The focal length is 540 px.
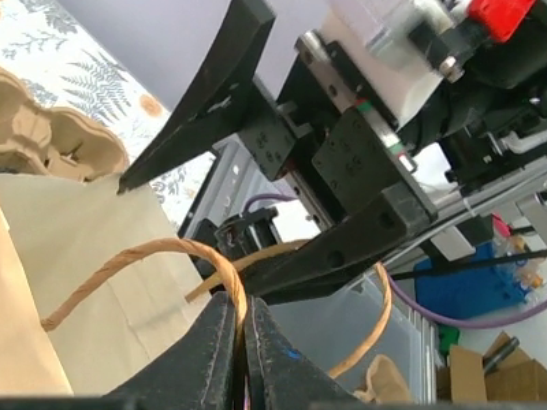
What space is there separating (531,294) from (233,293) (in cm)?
287.2

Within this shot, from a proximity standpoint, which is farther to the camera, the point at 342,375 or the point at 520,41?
the point at 342,375

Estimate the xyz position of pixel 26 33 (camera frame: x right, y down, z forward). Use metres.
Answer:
(-0.306, -0.213, 0.661)

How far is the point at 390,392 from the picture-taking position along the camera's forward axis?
2.605 feet

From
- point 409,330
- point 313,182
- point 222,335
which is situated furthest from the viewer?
point 409,330

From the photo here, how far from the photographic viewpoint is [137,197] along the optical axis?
11.64 inches

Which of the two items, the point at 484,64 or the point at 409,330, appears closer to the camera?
the point at 484,64

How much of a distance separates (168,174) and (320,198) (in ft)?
1.522

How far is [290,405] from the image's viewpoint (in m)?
0.072

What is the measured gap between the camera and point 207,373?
86 millimetres

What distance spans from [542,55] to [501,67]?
18 mm

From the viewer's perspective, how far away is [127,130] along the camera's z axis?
0.712 metres

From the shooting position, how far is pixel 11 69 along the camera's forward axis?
2.013 feet

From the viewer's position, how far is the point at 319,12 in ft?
2.398

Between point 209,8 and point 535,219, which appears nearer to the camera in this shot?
point 209,8

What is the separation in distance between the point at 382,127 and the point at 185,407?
183mm

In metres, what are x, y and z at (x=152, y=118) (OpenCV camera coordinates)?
(-0.172, -0.122, 0.762)

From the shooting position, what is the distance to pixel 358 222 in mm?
233

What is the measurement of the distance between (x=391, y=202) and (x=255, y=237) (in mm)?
367

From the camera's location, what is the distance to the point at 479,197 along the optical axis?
80.6 centimetres

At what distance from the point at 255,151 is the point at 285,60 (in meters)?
0.494

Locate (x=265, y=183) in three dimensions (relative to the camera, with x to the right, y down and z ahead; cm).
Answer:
(-1.3, -3.4, 89.5)

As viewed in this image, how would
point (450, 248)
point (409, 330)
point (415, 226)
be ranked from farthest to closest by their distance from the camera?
point (450, 248)
point (409, 330)
point (415, 226)
